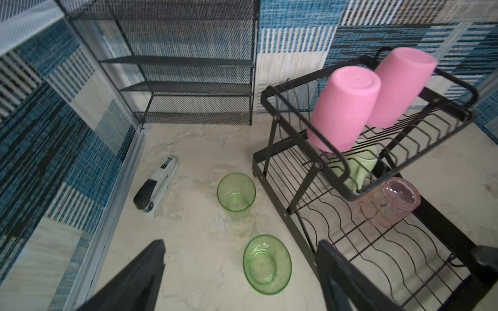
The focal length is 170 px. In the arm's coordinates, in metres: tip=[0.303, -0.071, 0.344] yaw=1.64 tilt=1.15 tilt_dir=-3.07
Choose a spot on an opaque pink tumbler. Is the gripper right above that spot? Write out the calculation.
Opaque pink tumbler: pixel (348, 96)
Going straight down, the gripper lands at: (240, 287)
Offset right in the image ≈ 0.133 m
Offset up in the image ≈ 0.162 m
Image right, in the arm's axes = (cos(yaw), sin(yaw)) = (cos(1.64), sin(1.64)) = (-0.069, 0.998)
Image up, in the arm's axes = (-sin(yaw), cos(yaw)) = (-0.998, -0.069)
Move = offset right × image right + offset up × image up = 0.133 × (-0.069, 0.998) + 0.162 × (-0.998, -0.069) = (-0.171, 0.122) m
New position = tip + move = (0.303, -0.071) + (-0.171, 0.122) = (0.132, 0.051) m
Distance to move = √((-0.171)² + 0.122²) = 0.210 m
Lined up (within 0.02 m)? 0.210 ≥ 0.02, so no
